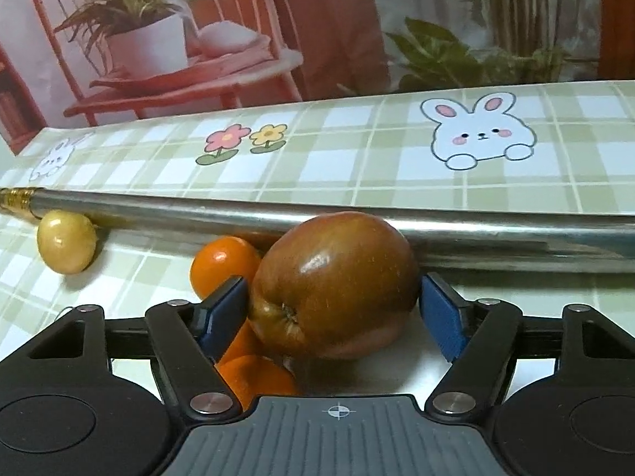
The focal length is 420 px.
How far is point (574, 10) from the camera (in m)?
0.41
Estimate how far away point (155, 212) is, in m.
0.25
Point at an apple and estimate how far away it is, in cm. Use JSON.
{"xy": [335, 289], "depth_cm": 12.2}
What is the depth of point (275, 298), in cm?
12.8
